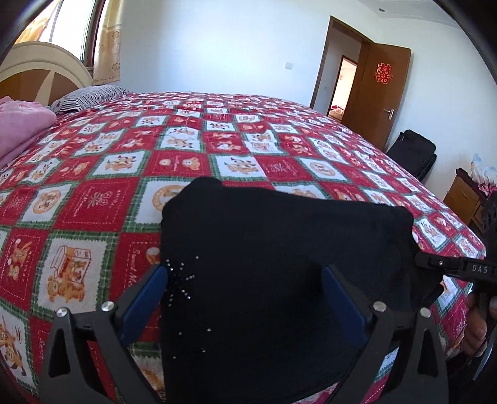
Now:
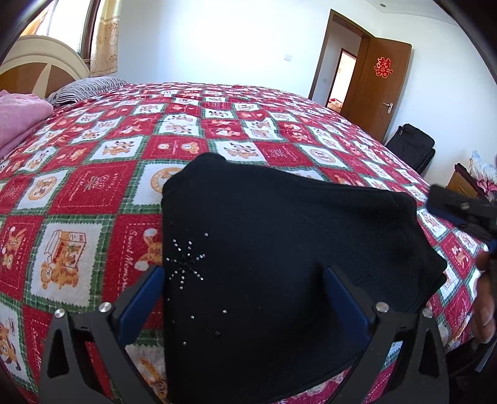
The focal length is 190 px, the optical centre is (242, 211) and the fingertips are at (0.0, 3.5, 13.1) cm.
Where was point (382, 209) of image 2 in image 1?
[379, 222]
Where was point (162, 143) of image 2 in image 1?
[164, 158]
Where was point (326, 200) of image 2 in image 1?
[323, 216]
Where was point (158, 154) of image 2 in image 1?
[160, 170]
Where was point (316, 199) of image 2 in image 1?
[314, 216]
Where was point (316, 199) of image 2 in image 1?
[313, 216]
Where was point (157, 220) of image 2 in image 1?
[159, 239]
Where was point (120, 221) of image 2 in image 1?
[123, 239]
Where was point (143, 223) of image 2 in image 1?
[145, 242]
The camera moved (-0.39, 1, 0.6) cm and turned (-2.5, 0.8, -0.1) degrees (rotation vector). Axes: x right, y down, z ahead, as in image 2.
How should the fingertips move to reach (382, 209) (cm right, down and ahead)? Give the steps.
Same point in image 1: (379, 222)
Lens distortion: too large to triangulate
Depth ≈ 15.7 cm
Right of the camera ≈ 14.4 cm
Down from the camera ≈ -0.2 cm
Offset = (right, down, depth) - fingertips = (14.4, -0.2, 15.7) - (0.0, 3.5, 13.1) = (14.4, -3.7, 2.6) cm
Is that point where the fingertips would close? no
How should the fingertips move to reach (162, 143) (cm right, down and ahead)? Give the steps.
Same point in image 1: (164, 158)
Lens distortion: too large to triangulate
Depth ≈ 25.7 cm
Right of the camera ≈ -12.0 cm
Down from the camera ≈ -10.4 cm
Offset = (right, down, depth) - fingertips = (-12.0, -10.4, 25.7) - (0.0, 3.5, 13.1) = (-12.0, -13.9, 12.6) cm
Is that point where the fingertips would close? no
